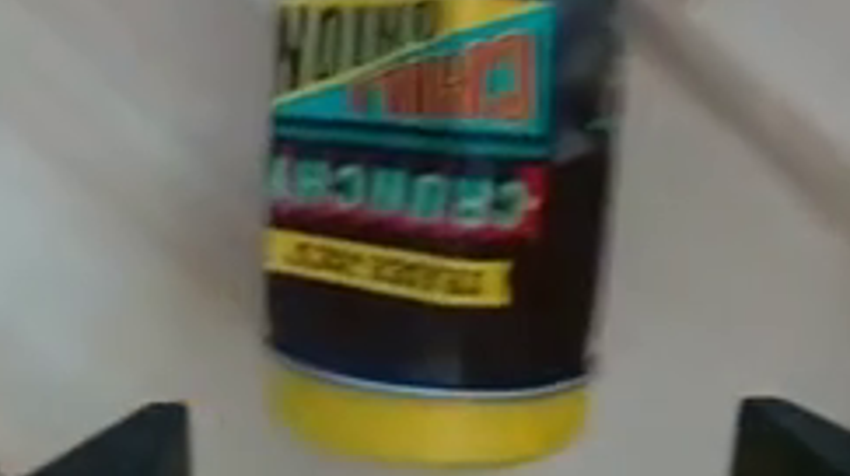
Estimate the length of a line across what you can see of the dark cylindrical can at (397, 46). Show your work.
Physical span ≈ 4.8 cm
Edges: (274, 36), (616, 64)
Span in pixels = √((616 - 274)² + (64 - 36)²) = 343 px
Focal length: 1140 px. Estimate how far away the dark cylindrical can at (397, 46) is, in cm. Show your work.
Distance = focal length · physical span / span in pixels = 1140 · 4.8 / 343 = 16.0 cm
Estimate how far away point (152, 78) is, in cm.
19.7
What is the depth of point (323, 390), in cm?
16.2
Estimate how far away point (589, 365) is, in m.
0.164
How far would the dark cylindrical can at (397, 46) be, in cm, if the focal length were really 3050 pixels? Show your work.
Distance = focal length · physical span / span in pixels = 3050 · 4.8 / 343 = 42.7 cm
